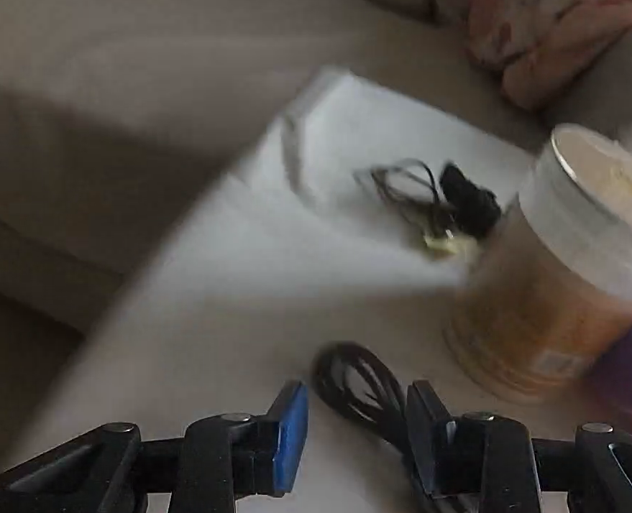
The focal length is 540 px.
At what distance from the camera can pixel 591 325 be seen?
0.591 ft

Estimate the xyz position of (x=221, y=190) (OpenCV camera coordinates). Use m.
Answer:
(-0.047, -0.033, 0.264)

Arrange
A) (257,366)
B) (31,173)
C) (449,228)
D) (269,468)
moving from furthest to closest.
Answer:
(31,173) > (449,228) > (257,366) > (269,468)

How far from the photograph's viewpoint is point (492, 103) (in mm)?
646

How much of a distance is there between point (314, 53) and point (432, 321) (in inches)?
16.81

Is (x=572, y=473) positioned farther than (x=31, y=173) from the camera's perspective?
No

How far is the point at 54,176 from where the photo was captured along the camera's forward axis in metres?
0.484

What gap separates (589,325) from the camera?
0.592 ft

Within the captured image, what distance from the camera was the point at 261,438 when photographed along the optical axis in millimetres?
99

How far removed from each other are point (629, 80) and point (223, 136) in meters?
0.407

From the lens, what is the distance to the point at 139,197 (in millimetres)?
468

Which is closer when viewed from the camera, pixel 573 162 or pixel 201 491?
pixel 201 491

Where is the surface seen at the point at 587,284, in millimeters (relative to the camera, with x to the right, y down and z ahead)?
(94, 10, 171)

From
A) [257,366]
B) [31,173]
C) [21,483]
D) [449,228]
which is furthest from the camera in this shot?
[31,173]

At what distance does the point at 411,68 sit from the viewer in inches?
25.04

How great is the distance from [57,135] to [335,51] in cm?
32.6

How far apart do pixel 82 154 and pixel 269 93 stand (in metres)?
0.187

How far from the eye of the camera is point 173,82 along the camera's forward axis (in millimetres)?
480

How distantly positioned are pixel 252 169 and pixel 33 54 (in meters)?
0.349

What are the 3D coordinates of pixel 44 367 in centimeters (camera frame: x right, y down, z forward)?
(-38.0, 15.2, 67.3)

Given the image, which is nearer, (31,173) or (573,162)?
(573,162)

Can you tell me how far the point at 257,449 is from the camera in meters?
0.097

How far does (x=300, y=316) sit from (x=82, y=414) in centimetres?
9.7
